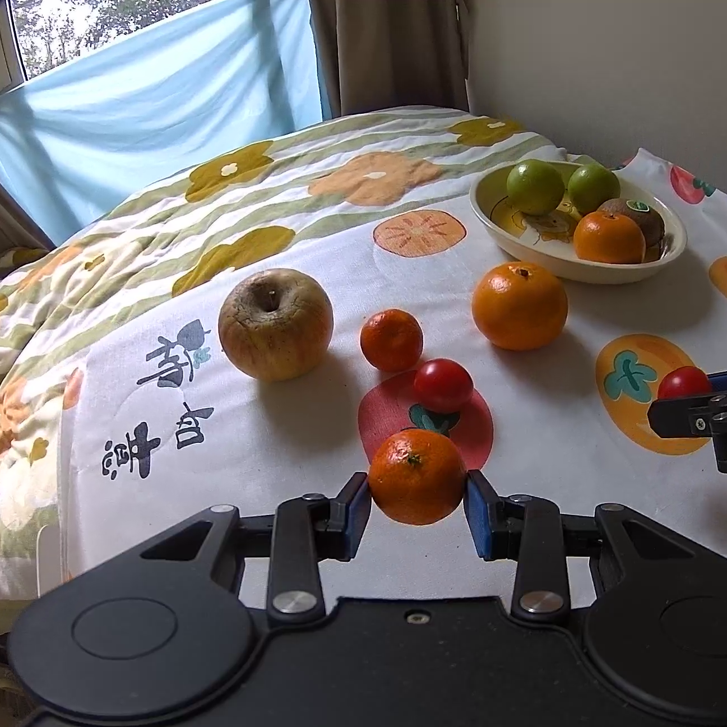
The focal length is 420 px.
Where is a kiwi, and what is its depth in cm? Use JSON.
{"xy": [648, 219], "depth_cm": 29.8}
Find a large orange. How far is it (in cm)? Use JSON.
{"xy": [520, 305], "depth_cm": 23.8}
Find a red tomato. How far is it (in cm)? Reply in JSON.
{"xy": [442, 384], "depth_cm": 23.0}
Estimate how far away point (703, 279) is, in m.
0.309
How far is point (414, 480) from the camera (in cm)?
13.4
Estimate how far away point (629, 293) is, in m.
0.298
